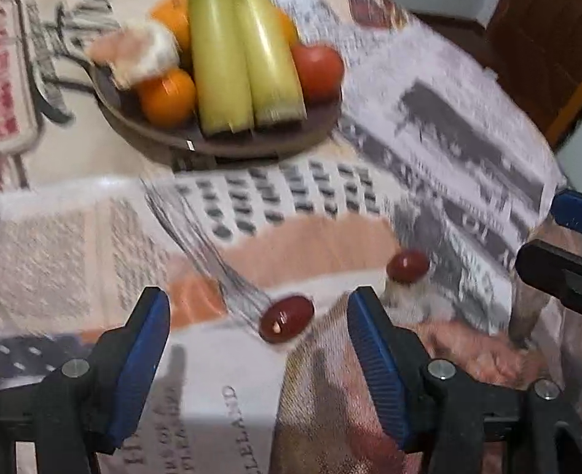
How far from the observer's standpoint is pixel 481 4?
173.2 centimetres

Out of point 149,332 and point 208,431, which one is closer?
point 149,332

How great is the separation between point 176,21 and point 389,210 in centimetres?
20.3

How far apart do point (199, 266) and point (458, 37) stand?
2.161m

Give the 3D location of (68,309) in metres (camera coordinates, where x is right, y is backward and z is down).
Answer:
(-0.110, -0.165, 0.039)

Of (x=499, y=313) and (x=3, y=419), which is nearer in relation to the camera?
(x=3, y=419)

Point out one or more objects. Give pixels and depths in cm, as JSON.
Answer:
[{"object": "peeled fruit", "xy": [136, 50], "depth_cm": 19.5}]

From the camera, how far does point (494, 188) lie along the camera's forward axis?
0.293 metres

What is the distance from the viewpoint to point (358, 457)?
0.153 metres

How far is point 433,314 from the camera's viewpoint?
8.66 inches

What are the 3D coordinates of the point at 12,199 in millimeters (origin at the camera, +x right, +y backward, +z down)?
(-171, -187, -19)

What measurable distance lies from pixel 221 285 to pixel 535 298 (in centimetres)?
23.3

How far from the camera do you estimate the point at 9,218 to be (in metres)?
0.180

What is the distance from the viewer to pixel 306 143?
0.260 metres

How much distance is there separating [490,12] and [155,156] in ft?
7.647

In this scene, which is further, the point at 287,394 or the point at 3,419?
the point at 287,394

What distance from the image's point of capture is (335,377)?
0.179m

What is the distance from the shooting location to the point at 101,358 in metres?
0.071
